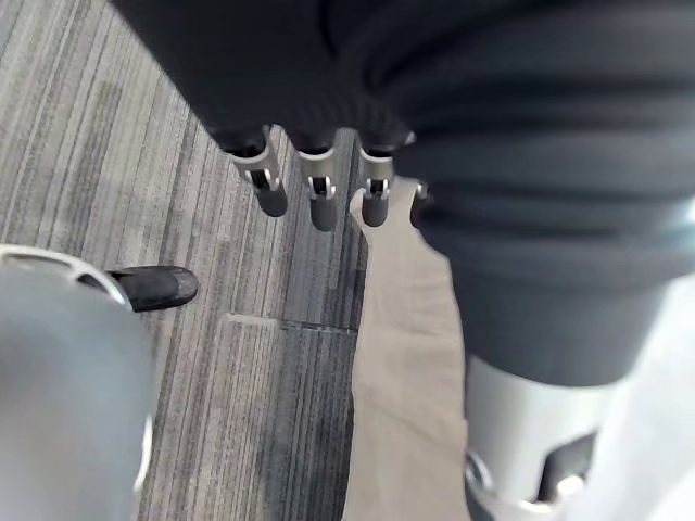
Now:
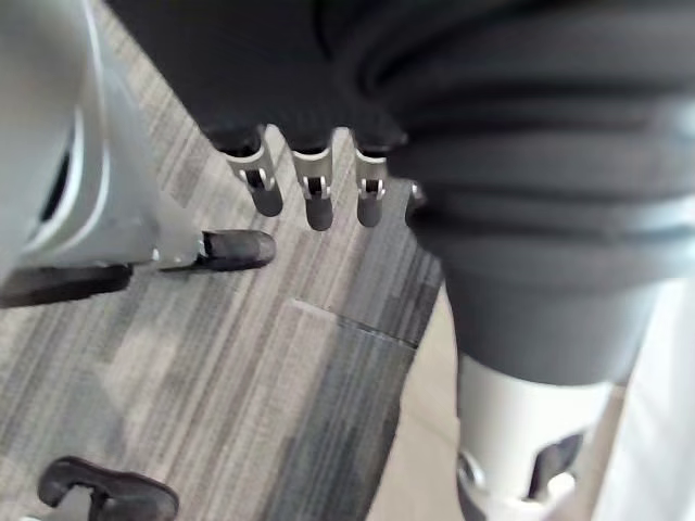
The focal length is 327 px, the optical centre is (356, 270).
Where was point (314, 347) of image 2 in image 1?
[262, 357]
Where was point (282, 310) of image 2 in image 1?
[220, 328]
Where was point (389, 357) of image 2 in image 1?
[339, 348]
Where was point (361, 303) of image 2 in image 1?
[300, 302]
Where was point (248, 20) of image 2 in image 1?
on the gripper
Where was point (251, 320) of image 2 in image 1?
[188, 347]
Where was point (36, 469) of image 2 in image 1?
out of view
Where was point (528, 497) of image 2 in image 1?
on the gripper
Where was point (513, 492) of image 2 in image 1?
on the gripper
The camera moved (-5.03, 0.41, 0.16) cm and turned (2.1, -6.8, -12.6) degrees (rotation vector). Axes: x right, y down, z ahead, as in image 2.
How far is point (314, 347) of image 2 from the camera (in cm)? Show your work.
Same point in image 1: (262, 357)
Lens distortion: small
Without the rotation = (262, 357) rotated by (-2.1, 6.8, 12.6) degrees = (284, 349)
Parallax in x = 284 - 314 = -30 px
Pixels from centre = 284 - 356 = -72 px
Depth = (focal length · move right - pixels from centre · move ahead) / parallax = (327 · (-5.03) - (-72) · 0.16) / (-30) = (-1644.81 - (-11.52)) / (-30) = -1633.29 / (-30) = 54.4 cm
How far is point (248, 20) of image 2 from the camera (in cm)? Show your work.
Same point in image 1: it moves with the camera, so can't triangulate
Depth ≈ 5.6 cm
